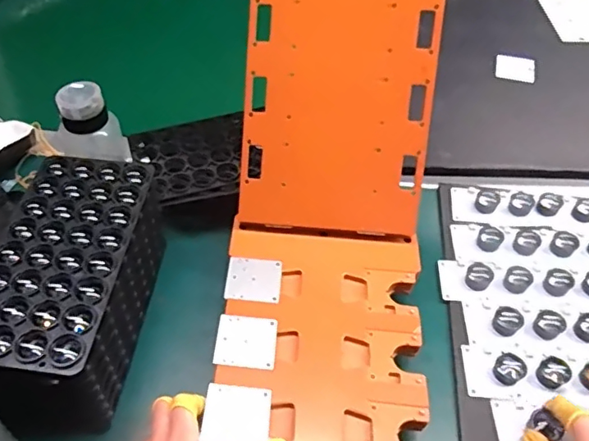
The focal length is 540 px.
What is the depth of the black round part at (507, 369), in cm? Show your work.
Opposite edges: (492, 369), (527, 369)
Physical size ~ 2.8 cm
Apparent size = 527 - 492 = 35 px
Depth = focal length * physical size / apparent size = 540 * 2.8 / 35 = 43.2 cm
